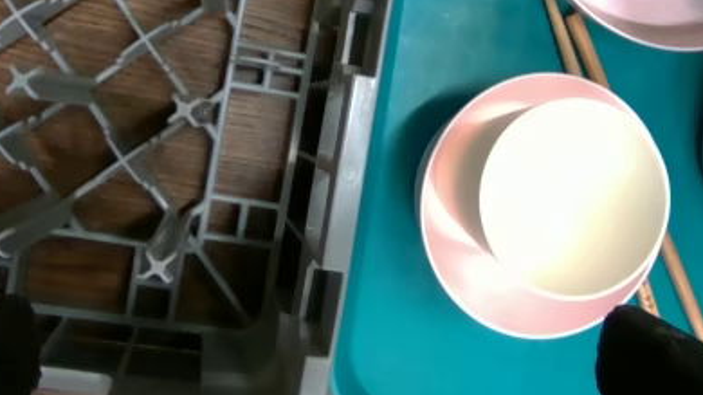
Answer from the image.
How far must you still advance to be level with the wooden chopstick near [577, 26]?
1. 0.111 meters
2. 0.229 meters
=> 2
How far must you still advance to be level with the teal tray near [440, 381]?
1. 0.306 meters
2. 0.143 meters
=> 2
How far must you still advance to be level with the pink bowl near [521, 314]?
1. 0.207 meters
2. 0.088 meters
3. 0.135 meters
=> 3
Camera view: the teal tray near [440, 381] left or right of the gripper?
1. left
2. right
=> 2
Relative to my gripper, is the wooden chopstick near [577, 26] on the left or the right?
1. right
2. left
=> 1
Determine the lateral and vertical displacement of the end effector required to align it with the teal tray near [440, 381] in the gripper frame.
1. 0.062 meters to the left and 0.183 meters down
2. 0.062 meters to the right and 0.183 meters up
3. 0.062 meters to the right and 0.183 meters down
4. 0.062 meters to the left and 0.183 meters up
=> 3
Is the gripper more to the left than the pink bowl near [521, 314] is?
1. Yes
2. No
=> 1
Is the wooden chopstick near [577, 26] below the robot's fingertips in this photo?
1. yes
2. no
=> 2
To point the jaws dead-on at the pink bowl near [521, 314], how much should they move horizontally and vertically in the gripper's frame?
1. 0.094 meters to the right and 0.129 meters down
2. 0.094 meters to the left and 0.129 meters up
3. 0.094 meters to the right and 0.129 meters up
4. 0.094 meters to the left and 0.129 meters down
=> 1
